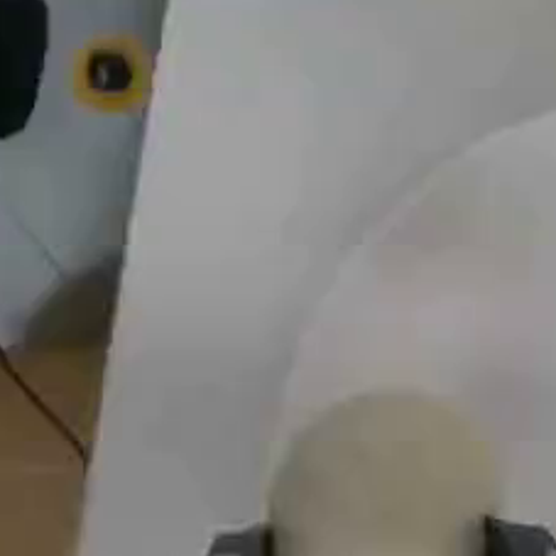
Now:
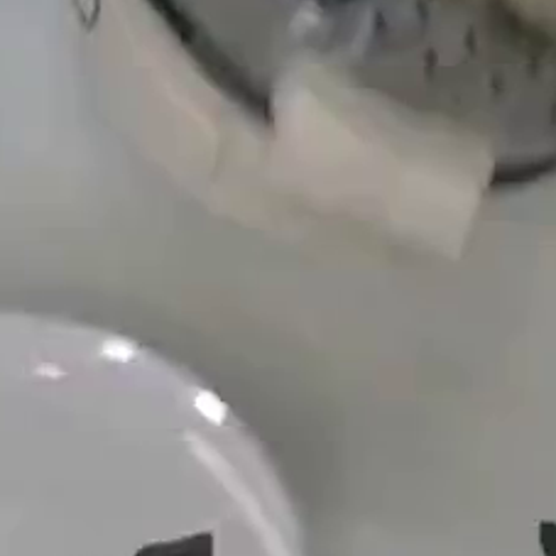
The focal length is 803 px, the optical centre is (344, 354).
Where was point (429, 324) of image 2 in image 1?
out of view
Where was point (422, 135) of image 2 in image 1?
out of view
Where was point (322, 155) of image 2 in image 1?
out of view
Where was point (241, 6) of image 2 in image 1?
out of view
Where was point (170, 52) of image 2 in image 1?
out of view
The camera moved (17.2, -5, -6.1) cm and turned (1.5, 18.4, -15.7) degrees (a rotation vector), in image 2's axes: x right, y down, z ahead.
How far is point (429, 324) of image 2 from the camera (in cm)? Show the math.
Match in image 1: out of view, so can't triangulate
Depth ~ 50.0 cm
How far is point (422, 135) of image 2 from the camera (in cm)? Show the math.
Match in image 1: out of view, so can't triangulate
Depth ~ 28.2 cm
